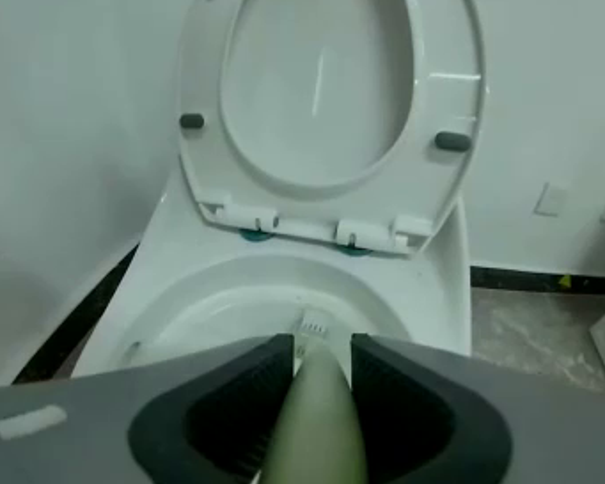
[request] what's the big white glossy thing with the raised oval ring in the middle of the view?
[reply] It's a toilet with its seat and lid up.
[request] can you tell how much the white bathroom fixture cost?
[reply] No, the photo doesn't show what it cost.
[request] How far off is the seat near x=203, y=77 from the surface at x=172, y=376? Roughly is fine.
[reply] It comes to 33cm.
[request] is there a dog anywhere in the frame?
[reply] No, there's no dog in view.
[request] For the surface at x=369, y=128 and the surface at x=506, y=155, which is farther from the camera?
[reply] I'd go with the surface at x=506, y=155.
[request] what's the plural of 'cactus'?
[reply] It's 'cacti', though 'cactuses' is also accepted.
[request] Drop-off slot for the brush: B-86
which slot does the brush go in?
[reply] The brush goes in slot B-86.
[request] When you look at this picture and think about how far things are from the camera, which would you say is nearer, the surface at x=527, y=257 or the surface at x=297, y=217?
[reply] The surface at x=297, y=217 is nearer.
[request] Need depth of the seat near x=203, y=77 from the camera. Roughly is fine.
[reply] About 28cm.
